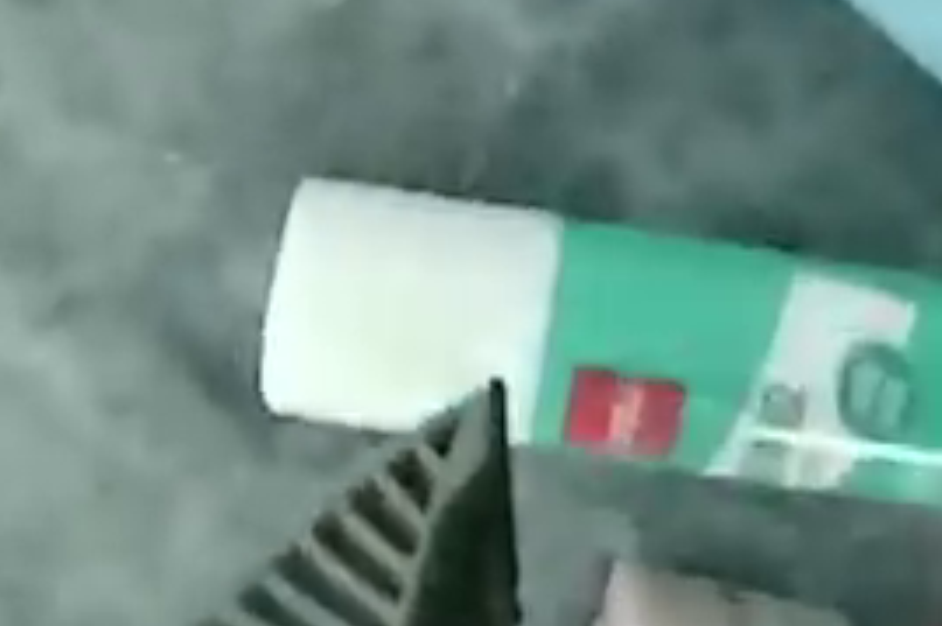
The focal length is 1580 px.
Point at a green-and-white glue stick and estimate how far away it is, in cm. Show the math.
Pixel: (646, 347)
Endpoints: (748, 478), (781, 253)
Span in pixels = sqrt((781 - 748)**2 + (478 - 253)**2) = 227 px
True span ~ 1.9 cm
Depth = focal length * true span / span in pixels = 1580 * 1.9 / 227 = 13.2 cm
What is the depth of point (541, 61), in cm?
13.7
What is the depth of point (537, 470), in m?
0.143
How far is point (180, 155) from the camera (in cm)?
13.6
